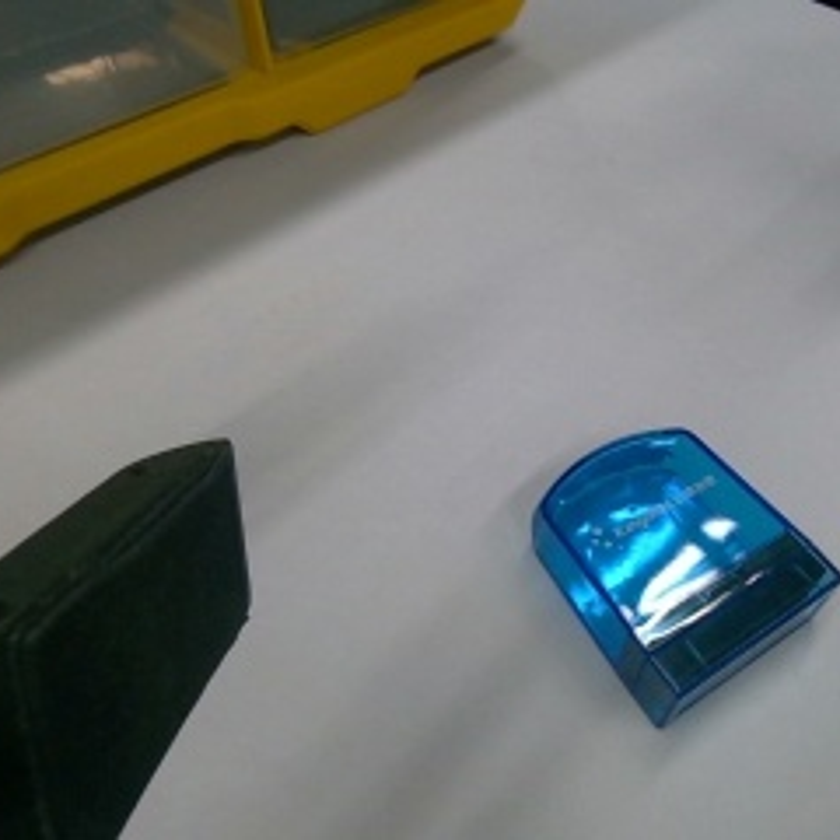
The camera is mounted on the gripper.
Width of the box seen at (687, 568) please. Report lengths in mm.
~51 mm
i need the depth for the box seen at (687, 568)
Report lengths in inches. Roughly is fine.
~7 in
